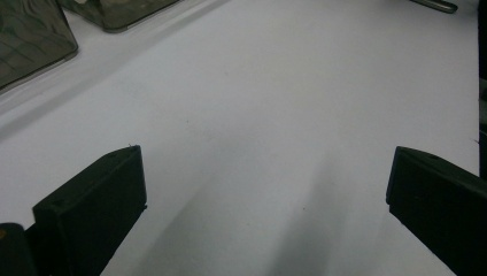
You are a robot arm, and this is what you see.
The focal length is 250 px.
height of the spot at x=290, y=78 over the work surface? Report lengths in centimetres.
0.0 centimetres.
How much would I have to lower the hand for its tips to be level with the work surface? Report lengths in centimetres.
2.5 centimetres.
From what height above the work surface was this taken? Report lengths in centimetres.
11.9 centimetres.
